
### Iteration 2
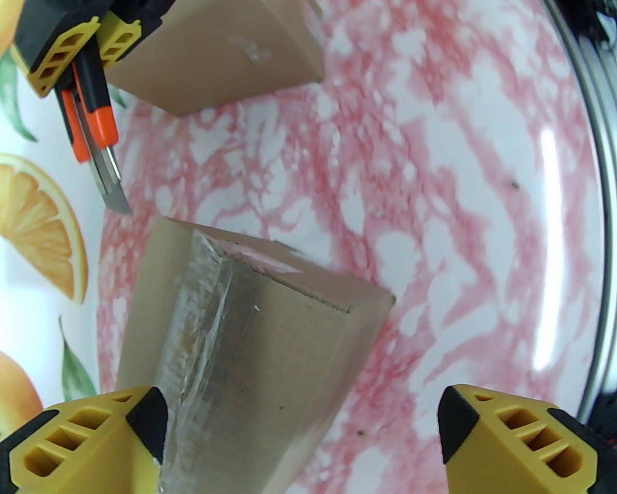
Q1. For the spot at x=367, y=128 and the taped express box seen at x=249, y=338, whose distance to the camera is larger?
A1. spot at x=367, y=128


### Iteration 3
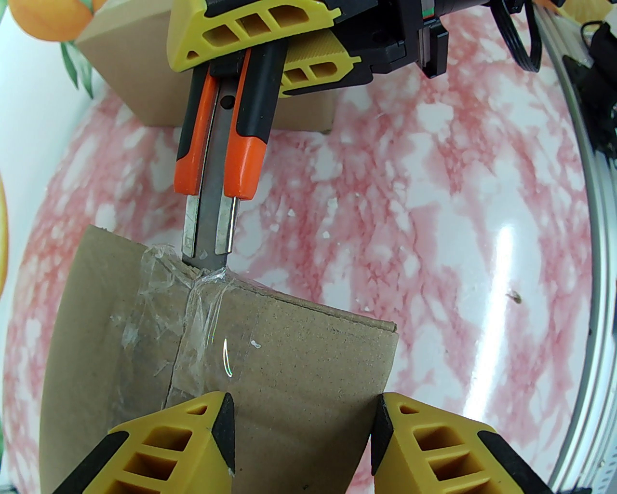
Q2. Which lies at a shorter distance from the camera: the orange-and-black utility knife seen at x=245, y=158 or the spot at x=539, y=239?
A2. orange-and-black utility knife seen at x=245, y=158

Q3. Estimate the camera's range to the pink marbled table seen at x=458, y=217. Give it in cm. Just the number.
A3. 26

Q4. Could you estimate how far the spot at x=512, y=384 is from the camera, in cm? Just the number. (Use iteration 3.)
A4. 21

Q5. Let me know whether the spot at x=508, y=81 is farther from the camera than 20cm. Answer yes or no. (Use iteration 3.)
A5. Yes.

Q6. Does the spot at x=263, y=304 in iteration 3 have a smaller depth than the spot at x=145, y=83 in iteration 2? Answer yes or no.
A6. Yes.

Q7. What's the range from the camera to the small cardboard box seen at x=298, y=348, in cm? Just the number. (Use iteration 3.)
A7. 9

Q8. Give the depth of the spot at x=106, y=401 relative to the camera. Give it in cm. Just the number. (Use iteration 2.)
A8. 7

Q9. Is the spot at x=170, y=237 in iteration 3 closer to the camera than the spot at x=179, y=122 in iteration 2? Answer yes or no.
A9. Yes.

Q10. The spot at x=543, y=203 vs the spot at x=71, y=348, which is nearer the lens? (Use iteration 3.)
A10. spot at x=71, y=348

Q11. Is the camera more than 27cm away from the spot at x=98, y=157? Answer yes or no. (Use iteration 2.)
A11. No.

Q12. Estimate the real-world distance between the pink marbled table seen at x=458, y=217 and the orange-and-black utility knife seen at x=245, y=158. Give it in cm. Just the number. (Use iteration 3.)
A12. 22

